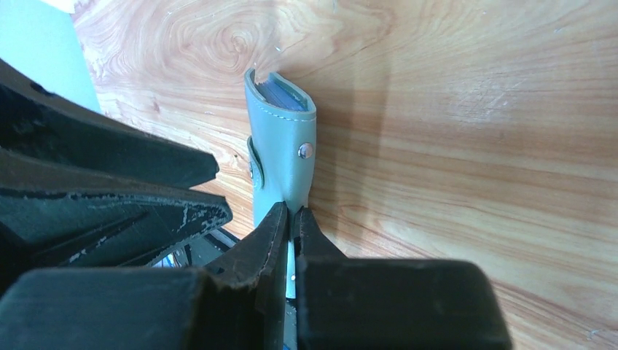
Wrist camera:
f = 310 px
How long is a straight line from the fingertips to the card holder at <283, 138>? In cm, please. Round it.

4 cm.

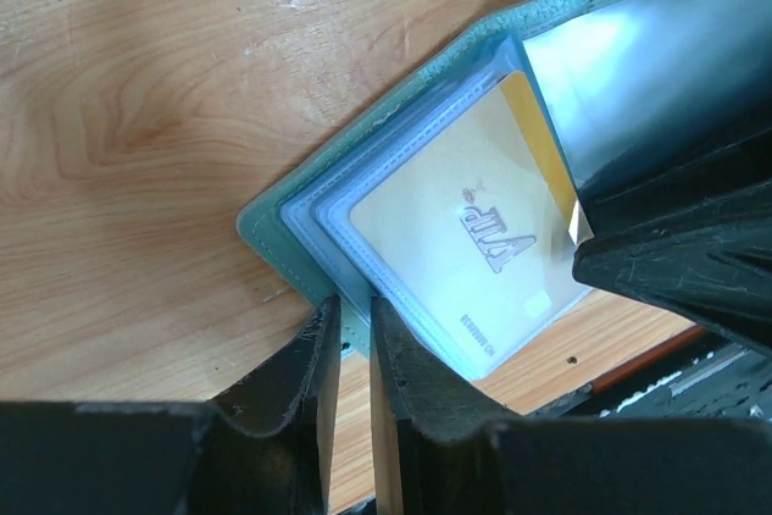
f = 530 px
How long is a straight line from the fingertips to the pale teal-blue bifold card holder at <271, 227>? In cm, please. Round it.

3 cm.

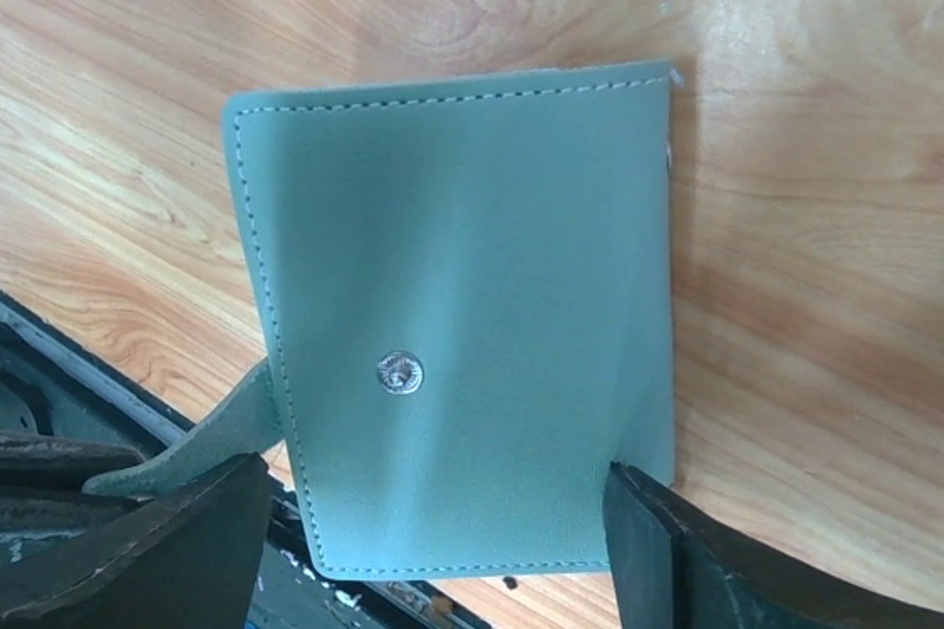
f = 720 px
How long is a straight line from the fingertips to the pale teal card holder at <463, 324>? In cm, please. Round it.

3 cm.

